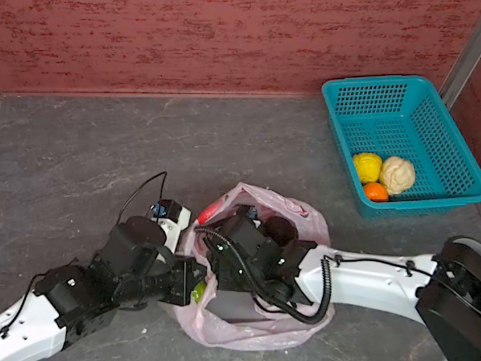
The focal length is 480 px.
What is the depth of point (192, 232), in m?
0.725
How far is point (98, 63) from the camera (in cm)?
118.9
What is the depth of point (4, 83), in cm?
125.4
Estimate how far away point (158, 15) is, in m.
1.081
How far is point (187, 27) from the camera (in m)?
1.102
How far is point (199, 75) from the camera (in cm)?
121.7
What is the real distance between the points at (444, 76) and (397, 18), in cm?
24.4
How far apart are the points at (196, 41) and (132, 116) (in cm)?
24.7
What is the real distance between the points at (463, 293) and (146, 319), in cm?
56.3
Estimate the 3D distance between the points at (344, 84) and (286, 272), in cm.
63.9
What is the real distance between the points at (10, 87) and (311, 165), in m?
0.798
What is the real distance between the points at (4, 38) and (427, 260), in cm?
101.0
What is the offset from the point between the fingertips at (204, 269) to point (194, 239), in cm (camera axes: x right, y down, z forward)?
-1.5, -5.8, -4.3
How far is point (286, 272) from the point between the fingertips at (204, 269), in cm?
17.7
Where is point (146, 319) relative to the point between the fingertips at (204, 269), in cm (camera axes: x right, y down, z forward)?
-10.3, 11.6, 9.7
